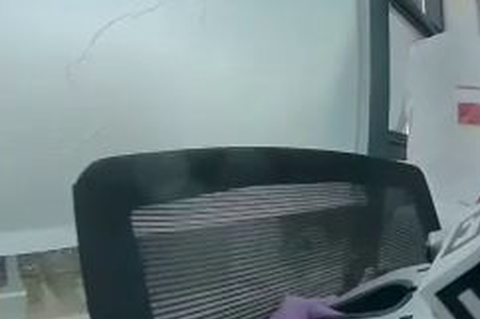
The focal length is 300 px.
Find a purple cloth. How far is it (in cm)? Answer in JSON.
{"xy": [296, 314], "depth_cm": 24.5}
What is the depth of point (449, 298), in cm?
13.4
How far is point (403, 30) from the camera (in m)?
1.61
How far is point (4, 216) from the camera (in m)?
0.52
